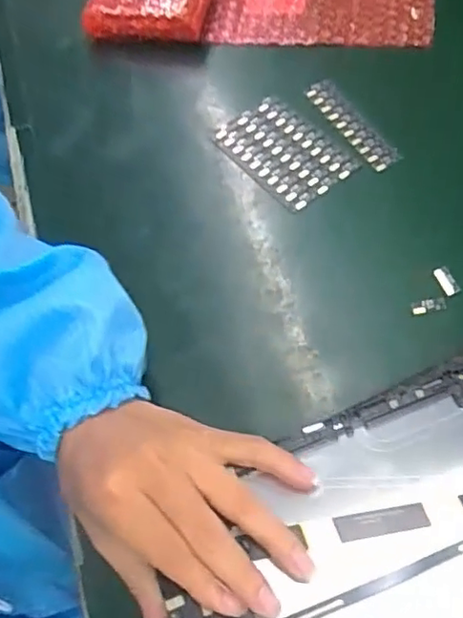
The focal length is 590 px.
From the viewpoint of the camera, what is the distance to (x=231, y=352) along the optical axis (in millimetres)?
376

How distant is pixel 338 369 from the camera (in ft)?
1.183

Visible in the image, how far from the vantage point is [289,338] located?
14.79 inches

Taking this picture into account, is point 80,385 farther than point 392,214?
No

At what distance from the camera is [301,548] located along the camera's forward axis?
10.52 inches

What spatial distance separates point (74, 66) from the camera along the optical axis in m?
0.572

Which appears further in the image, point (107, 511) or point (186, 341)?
point (186, 341)

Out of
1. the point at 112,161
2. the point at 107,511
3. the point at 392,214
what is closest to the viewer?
the point at 107,511

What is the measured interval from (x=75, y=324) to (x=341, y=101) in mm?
273

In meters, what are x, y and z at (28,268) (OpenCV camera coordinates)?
(-0.104, -0.018, 0.337)

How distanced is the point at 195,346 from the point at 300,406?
0.076 m

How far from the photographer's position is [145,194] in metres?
0.467

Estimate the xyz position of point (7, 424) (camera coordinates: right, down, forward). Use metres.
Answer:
(-0.114, 0.062, 0.322)

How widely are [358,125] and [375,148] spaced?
0.026m

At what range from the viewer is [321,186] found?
428mm

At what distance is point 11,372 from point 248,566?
0.153m

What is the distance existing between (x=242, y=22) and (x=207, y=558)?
0.450 metres

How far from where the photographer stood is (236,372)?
14.59 inches

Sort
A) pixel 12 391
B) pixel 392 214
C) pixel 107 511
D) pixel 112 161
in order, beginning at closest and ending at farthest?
pixel 107 511 → pixel 12 391 → pixel 392 214 → pixel 112 161

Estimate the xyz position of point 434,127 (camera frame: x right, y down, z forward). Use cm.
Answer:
(15.3, -13.3, 45.3)

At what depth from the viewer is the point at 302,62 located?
50.7cm

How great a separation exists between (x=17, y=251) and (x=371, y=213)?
22.5cm

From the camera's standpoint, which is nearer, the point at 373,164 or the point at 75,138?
the point at 373,164
